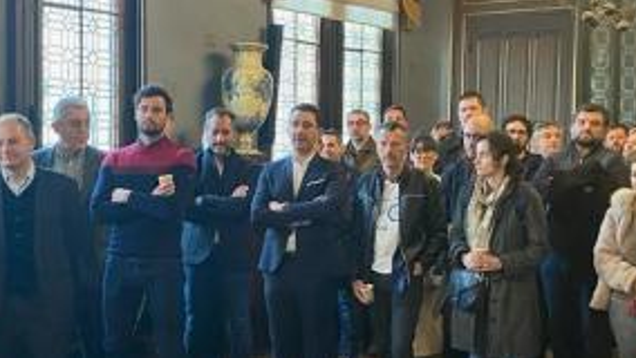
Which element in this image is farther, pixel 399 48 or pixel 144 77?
pixel 399 48

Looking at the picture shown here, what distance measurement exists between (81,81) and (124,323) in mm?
2347

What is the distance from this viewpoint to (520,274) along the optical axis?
4.68 m

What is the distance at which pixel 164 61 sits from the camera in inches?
290

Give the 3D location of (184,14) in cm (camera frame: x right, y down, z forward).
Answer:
(-80, -98, 751)

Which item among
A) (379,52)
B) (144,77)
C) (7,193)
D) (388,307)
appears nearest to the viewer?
(7,193)

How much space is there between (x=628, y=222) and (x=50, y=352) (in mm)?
2227

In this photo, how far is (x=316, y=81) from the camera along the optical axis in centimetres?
905

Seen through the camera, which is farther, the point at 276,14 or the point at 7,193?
the point at 276,14

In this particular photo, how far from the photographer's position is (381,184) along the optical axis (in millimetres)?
5224

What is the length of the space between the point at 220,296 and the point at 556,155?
177 centimetres

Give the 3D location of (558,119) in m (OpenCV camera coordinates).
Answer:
(1.95, -0.48, 10.12)

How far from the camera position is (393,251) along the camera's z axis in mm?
5126

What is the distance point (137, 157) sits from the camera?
4.93m

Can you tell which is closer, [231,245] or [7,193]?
[7,193]

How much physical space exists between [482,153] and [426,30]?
5790 mm

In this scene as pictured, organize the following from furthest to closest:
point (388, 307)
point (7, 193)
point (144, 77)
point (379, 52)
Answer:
point (379, 52) > point (144, 77) > point (388, 307) > point (7, 193)

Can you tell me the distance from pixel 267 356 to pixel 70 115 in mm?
2321

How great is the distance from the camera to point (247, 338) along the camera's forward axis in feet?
18.9

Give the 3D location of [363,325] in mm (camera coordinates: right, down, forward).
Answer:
(261, 833, 7052)

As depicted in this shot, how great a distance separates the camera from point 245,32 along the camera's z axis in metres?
7.98

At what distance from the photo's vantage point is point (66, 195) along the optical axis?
4377 mm

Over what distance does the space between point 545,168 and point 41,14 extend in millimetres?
2725
